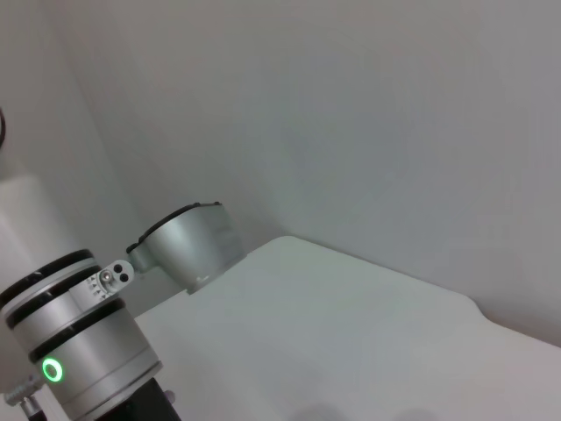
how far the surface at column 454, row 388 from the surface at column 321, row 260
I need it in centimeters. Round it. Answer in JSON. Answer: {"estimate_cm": 33}
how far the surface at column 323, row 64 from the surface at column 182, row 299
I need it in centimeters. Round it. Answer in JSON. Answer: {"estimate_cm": 41}
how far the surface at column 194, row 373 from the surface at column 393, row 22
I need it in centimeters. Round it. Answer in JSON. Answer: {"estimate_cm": 43}
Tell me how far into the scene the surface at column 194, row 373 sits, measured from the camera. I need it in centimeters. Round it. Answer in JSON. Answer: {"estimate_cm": 62}
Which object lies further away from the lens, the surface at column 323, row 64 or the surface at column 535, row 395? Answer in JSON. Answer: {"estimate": "surface at column 323, row 64"}
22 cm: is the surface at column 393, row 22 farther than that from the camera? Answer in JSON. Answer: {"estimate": true}
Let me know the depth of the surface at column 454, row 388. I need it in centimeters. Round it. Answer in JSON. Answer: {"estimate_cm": 48}
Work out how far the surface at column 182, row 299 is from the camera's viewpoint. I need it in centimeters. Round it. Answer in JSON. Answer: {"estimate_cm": 81}
